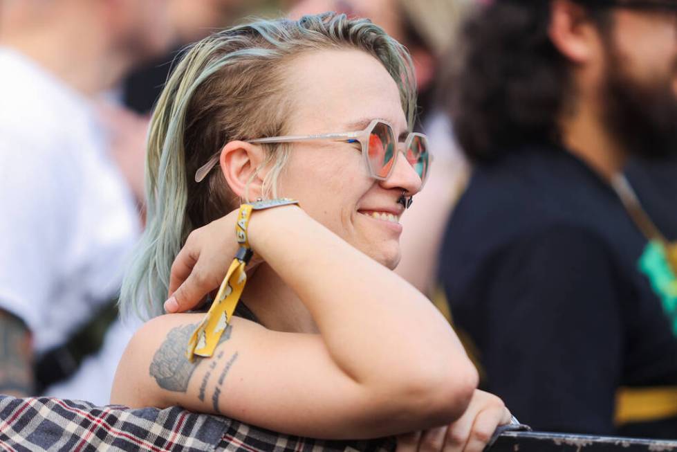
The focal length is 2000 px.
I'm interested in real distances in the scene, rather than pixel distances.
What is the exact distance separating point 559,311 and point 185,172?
1.95 metres

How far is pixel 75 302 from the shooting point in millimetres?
6184

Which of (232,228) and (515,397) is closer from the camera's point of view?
(232,228)

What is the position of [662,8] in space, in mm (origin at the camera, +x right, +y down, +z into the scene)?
(1035, -694, 6406)

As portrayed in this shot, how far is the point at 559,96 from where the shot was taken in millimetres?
6480

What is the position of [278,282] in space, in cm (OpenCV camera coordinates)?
(-10, 10, 349)

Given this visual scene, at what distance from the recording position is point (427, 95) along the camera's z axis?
8.80 meters

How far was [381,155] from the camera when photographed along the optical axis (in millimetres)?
3369

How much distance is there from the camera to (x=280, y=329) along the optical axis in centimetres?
349

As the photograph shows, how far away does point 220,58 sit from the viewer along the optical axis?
3.52 metres

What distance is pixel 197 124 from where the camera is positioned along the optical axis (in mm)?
3570

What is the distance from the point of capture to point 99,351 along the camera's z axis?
631cm

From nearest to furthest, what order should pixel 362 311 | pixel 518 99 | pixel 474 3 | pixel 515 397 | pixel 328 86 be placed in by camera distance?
1. pixel 362 311
2. pixel 328 86
3. pixel 515 397
4. pixel 518 99
5. pixel 474 3

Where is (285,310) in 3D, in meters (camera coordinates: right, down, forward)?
(-0.09, 0.15, 3.49)

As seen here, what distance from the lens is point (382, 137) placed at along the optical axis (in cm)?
337

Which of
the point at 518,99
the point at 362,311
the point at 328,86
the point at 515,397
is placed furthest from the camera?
the point at 518,99

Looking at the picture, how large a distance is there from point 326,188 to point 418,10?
4.98 meters

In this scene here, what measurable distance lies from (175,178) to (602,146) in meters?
3.23

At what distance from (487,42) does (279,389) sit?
4197mm

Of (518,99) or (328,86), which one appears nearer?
(328,86)

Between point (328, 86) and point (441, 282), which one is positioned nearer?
point (328, 86)

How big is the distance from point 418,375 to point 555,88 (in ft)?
12.5

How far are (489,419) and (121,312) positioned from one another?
3.47 feet
